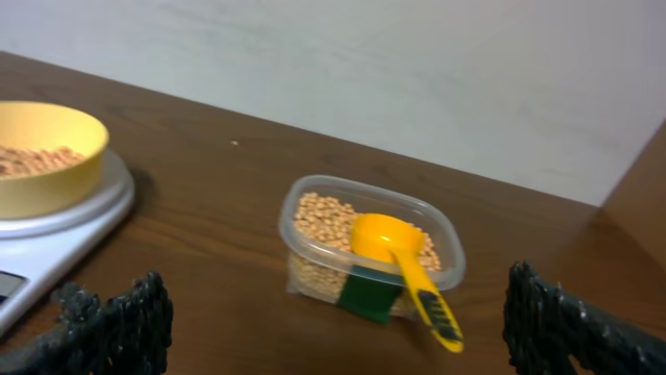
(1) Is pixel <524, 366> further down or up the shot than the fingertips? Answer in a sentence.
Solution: In the shot, pixel <524, 366> appears further down.
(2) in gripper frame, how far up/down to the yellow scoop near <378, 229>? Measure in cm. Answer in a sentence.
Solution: In the gripper's own frame, the vertical correction needed to align with the yellow scoop near <378, 229> is 9.6 cm down.
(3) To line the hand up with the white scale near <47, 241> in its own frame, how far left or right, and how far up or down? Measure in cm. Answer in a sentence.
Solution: Aligning the claw with the white scale near <47, 241> in the gripper's frame takes 21.9 cm left and 7.5 cm down.
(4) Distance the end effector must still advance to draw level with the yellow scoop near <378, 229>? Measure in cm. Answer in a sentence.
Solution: Measured along the approach axis, the fingertips are short of the yellow scoop near <378, 229> by 19.7 cm.
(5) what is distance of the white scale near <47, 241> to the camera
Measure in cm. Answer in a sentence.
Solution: Looking through the camera, the white scale near <47, 241> is about 25.9 cm away.
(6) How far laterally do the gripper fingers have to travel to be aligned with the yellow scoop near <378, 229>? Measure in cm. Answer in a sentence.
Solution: The off-center distance of the yellow scoop near <378, 229> from the gripper centerline is 4.3 cm right.
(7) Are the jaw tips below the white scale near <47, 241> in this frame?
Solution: Yes.
